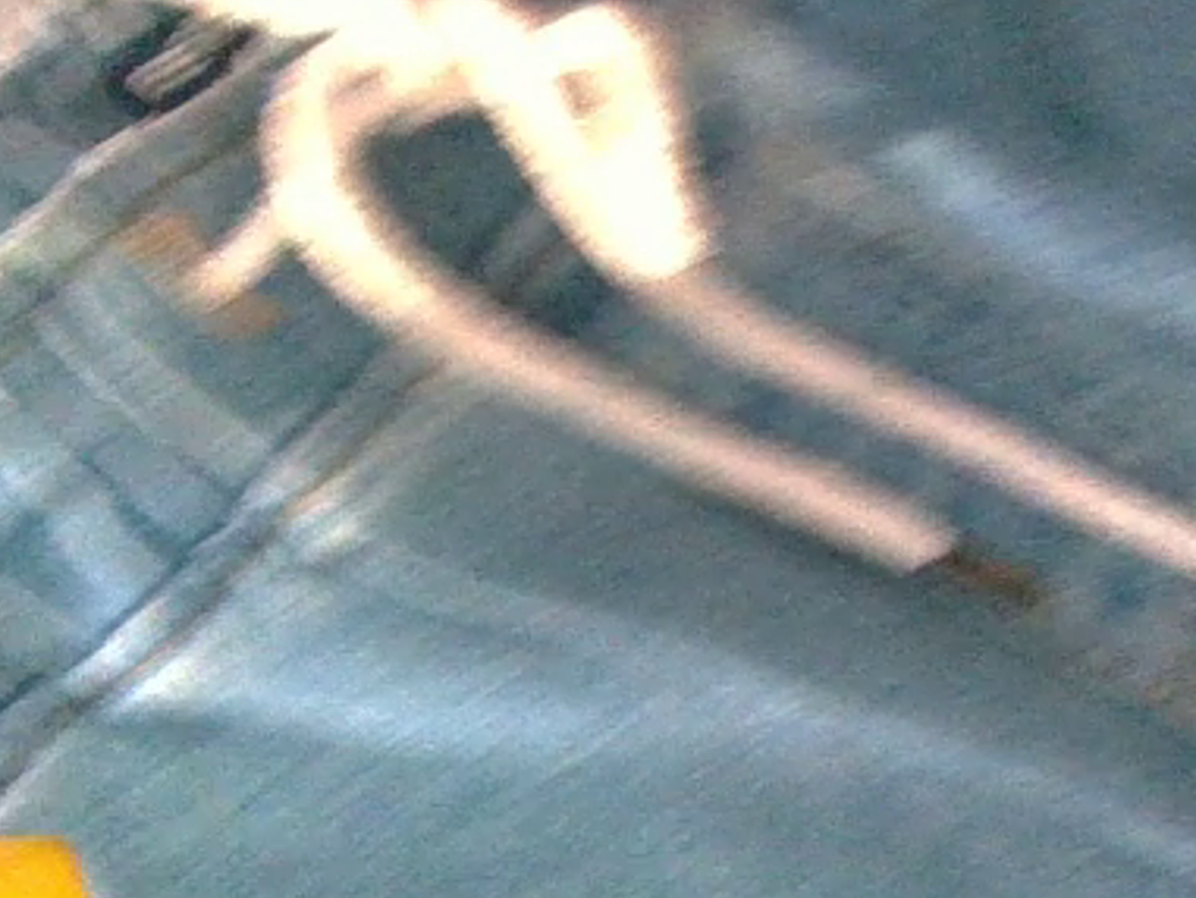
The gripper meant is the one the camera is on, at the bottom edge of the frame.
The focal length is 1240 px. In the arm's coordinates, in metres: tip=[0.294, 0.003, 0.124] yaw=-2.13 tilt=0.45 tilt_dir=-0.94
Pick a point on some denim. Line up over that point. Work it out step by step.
Denim: pixel (538, 817)
Going straight down, the gripper lands at: (579, 643)
Error right in the picture ≈ -0.006 m
Error up in the picture ≈ -0.028 m
Picture right, in the arm's axes = (cos(yaw), sin(yaw)) = (cos(-2.13), sin(-2.13)) = (-0.531, -0.848)
Picture up, in the arm's axes = (-sin(yaw), cos(yaw)) = (0.848, -0.531)
Move = error right * picture right + error up * picture up = -0.006 * (-0.531, -0.848) + (-0.028) * (0.848, -0.531) = (-0.021, 0.020) m
Target = tip + move = (0.294, 0.003) + (-0.021, 0.020) = (0.273, 0.023) m
Length of the move = sqrt((-0.021)^2 + 0.020^2) = 0.029 m
Lined up already (within 0.02 m)? 0.029 >= 0.02, so no
